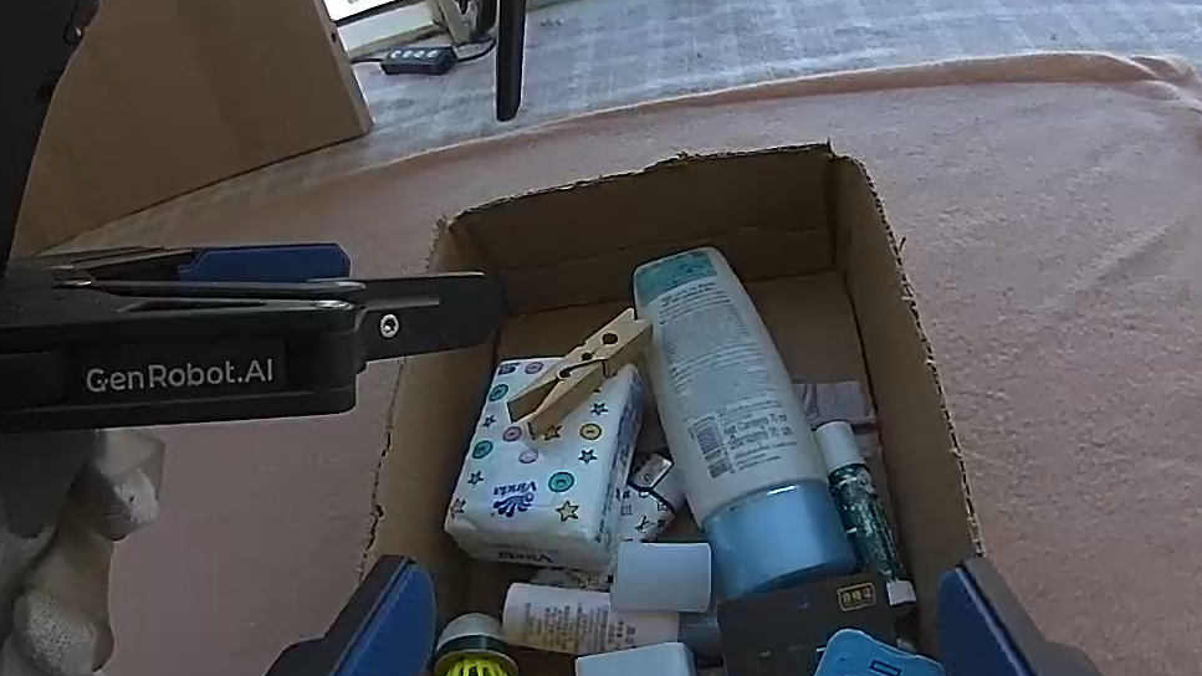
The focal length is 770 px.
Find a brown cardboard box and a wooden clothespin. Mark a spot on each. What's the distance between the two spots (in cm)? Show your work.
Brown cardboard box: at (798, 220), depth ≈ 30.7 cm
Wooden clothespin: at (618, 343), depth ≈ 26.5 cm
Gap in the image plane ≈ 8.6 cm
Depth gap = 30.7 - 26.5 = 4.2 cm
Distance = sqrt(gap in the image plane^2 + depth gap^2) = sqrt(8.6^2 + 4.2^2) = 9.6 cm
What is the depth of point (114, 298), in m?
0.11
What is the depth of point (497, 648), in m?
0.23
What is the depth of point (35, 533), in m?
0.12
